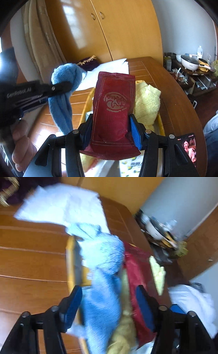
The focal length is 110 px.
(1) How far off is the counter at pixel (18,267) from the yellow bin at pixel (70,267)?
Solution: My estimate is 11.3 cm.
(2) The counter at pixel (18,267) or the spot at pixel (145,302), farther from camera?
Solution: The farther one is the counter at pixel (18,267).
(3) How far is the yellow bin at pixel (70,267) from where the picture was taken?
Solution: 15.8 cm from the camera.
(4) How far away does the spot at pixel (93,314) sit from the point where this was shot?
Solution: Roughly 12.2 cm.
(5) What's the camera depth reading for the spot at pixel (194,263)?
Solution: 197.4 cm.
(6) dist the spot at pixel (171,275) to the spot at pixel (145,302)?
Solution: About 216.8 cm apart.
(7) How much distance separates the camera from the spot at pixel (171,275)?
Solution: Roughly 188.2 cm from the viewpoint.
